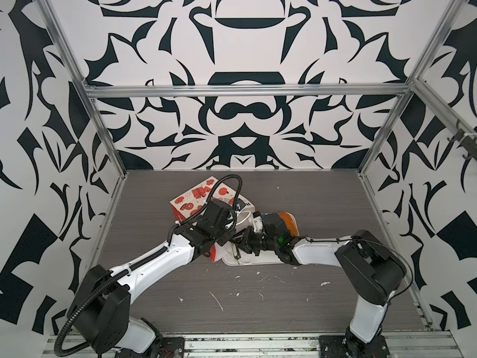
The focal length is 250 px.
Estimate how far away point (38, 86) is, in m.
0.74
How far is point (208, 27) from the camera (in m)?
0.81
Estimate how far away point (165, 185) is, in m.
1.25
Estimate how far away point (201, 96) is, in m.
0.99
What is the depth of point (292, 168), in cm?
128.0
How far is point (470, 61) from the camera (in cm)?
71.9
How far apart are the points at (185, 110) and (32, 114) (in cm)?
50.6
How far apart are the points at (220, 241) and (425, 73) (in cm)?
91.7
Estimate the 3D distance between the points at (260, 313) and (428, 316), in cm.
57.2
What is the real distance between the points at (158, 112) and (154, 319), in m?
0.78
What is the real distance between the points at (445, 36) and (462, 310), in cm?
83.7
